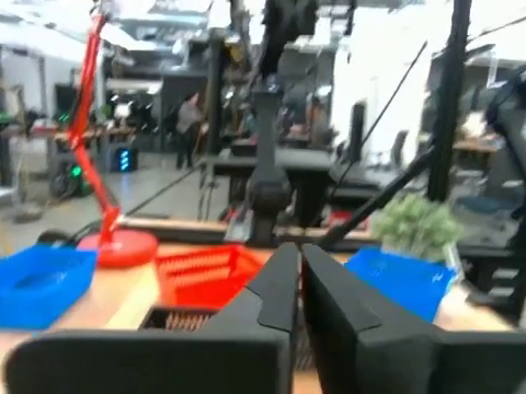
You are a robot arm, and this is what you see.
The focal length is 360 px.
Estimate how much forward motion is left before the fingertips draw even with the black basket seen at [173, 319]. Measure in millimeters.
The black basket seen at [173, 319]: 232 millimeters.
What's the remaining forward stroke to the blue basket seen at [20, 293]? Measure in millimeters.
255 millimeters in the pointing direction.
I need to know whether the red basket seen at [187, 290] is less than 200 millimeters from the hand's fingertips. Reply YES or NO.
NO
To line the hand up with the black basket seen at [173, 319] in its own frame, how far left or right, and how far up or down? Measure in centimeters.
Shift 11.1 centimeters to the left and 20.7 centimeters down.
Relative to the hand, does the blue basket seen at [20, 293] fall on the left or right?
Confirmed: left.
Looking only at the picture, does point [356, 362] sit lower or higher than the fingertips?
Point [356, 362] is lower in the picture.
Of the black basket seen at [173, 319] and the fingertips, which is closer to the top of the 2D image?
The fingertips are closer to the top edge than the black basket seen at [173, 319].
